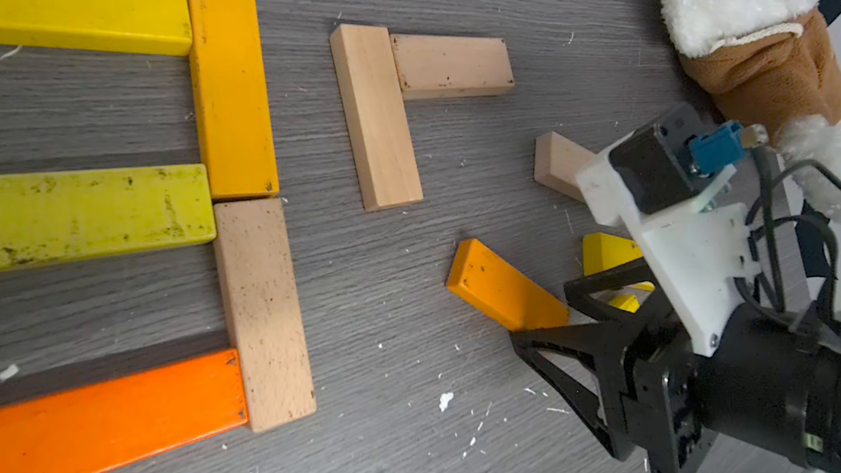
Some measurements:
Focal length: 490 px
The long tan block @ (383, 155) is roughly 3.1 cm across.
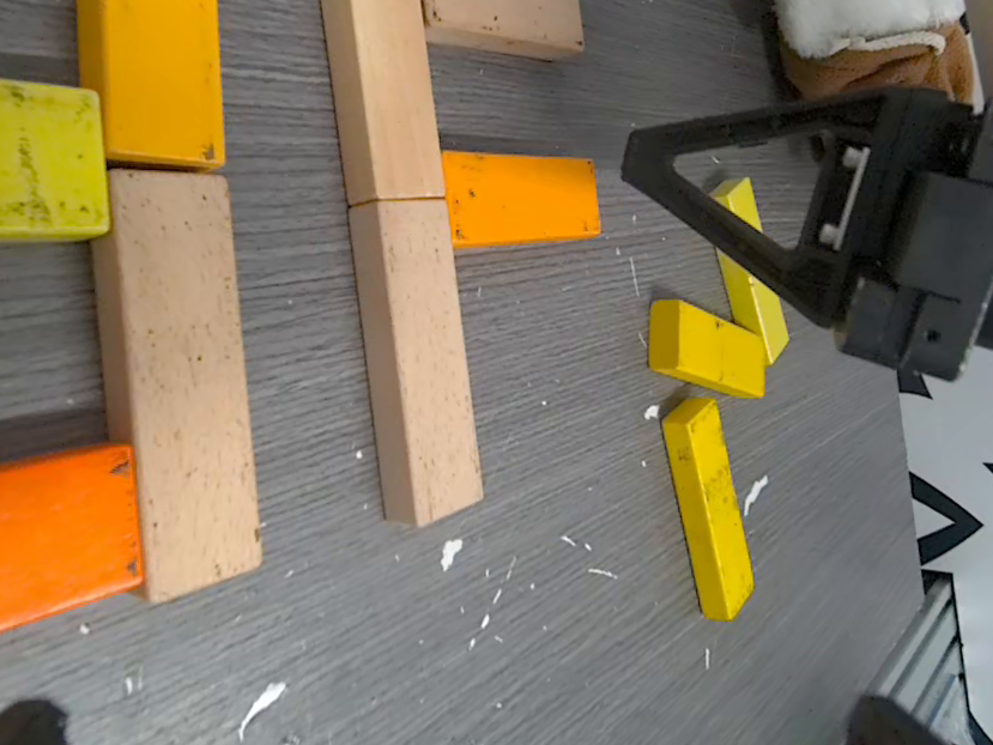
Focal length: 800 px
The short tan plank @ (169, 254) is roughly 3.2 cm across.
